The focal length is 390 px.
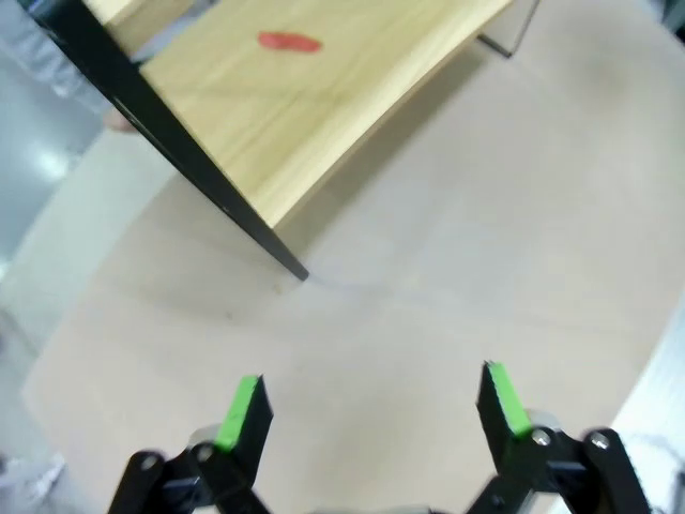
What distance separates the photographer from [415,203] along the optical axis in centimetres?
40.8

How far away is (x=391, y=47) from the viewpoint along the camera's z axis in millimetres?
265

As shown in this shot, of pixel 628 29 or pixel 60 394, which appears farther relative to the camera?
pixel 628 29

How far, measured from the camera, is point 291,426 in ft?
1.212

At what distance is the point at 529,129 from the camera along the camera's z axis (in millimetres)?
421

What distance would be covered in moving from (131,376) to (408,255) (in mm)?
336

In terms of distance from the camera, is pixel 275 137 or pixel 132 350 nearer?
pixel 275 137

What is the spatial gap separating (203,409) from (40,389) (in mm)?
250

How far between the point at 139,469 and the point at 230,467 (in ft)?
0.084

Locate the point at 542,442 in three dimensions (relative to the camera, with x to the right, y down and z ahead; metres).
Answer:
(0.053, 0.048, 0.087)

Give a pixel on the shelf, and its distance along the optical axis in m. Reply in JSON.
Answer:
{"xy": [322, 96], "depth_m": 0.258}

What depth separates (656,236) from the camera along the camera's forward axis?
39.1 centimetres

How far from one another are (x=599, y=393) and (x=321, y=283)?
13.60 inches

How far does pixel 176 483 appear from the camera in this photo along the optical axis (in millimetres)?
85

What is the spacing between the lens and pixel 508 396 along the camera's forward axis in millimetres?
111

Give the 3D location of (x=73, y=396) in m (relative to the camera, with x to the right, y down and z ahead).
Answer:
(-0.331, 0.165, 0.377)

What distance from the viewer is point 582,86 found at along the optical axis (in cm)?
43.2
